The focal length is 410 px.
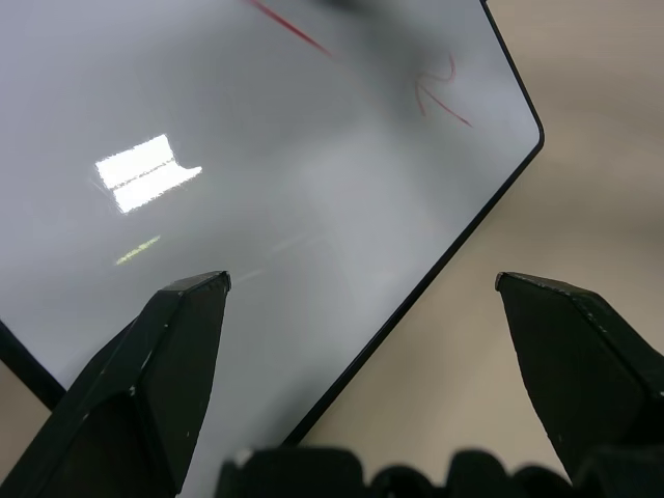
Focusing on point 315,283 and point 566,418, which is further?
point 315,283

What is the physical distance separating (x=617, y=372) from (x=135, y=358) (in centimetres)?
7.5

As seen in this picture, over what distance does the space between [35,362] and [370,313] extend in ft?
0.377

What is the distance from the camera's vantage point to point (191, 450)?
7.4 centimetres

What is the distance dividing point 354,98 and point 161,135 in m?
0.089

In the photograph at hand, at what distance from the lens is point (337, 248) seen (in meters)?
0.167

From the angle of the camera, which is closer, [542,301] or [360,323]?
[542,301]

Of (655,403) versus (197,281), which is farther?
(197,281)

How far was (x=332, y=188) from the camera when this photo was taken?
170mm

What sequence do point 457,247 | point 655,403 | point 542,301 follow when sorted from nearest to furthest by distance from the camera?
point 655,403 → point 542,301 → point 457,247

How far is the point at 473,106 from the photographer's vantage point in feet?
0.767

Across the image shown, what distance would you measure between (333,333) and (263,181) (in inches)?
2.52

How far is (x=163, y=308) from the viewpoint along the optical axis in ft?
0.236

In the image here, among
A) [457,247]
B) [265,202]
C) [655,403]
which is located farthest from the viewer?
[457,247]

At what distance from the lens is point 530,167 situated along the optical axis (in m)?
0.263

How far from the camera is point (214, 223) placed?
5.44 inches

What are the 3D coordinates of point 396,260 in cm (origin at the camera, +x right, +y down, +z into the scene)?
(2.9, 0.5, 18.4)

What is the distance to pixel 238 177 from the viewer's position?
5.72 inches

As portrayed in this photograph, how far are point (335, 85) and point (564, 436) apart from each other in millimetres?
154

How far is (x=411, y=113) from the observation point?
0.668 ft

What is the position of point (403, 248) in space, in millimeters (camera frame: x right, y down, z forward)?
(32, -1, 188)

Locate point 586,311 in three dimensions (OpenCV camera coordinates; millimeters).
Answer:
(46, 11, 73)

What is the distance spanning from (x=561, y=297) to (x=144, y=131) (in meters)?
0.124
